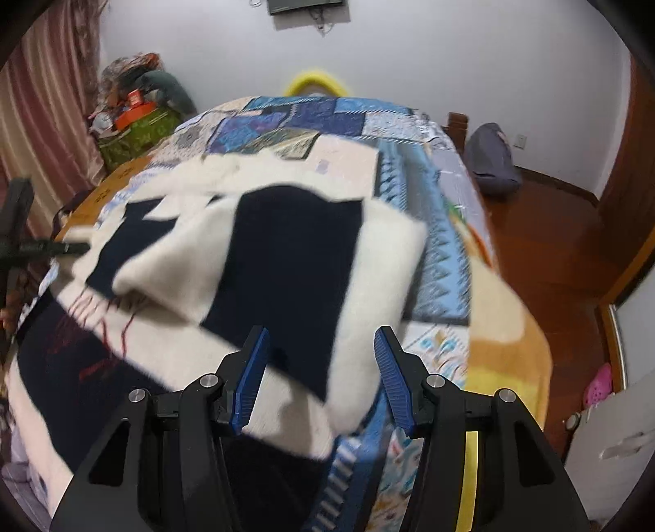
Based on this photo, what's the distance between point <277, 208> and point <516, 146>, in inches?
around 66.2 inches
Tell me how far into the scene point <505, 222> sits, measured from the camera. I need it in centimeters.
around 95.0 centimeters
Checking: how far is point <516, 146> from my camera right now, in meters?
around 1.056 meters
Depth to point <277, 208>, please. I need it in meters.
around 0.175 meters
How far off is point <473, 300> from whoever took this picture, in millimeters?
around 158 millimeters
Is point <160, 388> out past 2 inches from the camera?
yes
